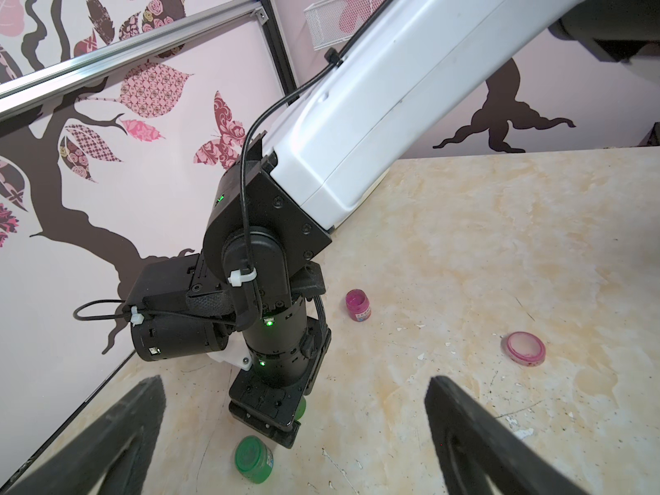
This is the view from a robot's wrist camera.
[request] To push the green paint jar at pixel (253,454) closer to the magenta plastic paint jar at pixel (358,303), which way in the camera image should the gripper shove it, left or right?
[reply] right
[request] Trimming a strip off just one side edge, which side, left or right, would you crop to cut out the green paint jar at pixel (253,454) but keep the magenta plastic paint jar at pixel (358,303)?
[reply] left
